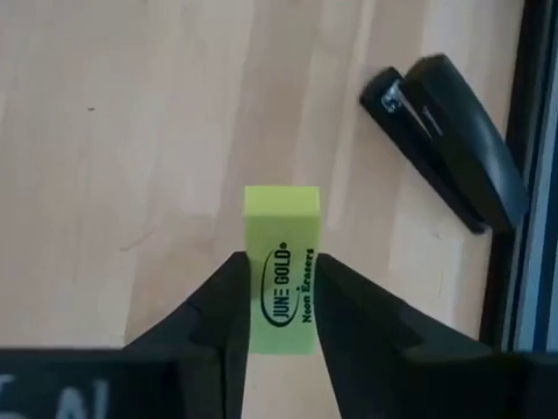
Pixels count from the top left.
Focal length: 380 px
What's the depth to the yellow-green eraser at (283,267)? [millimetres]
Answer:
101 millimetres
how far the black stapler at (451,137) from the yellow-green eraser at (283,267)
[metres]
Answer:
0.213 metres
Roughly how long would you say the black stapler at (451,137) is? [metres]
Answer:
0.149 metres
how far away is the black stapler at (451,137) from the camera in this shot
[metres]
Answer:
0.255 metres
